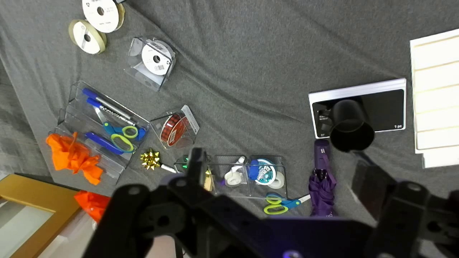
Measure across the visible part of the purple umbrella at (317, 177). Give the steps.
Actual size ≈ 6.7 cm
Opposite edges: (309, 177), (334, 177)
Size in pixels = 334 − 309 = 25 px
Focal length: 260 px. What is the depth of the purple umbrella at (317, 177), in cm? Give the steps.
Distance = focal length × actual size / size in pixels = 260 × 6.7 / 25 = 69.7 cm
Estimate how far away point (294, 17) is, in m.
0.56
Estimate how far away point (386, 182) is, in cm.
12.5
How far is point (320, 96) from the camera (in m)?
0.62
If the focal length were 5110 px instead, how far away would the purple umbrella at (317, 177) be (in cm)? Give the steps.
Distance = focal length × actual size / size in pixels = 5110 × 6.7 / 25 = 1369.5 cm
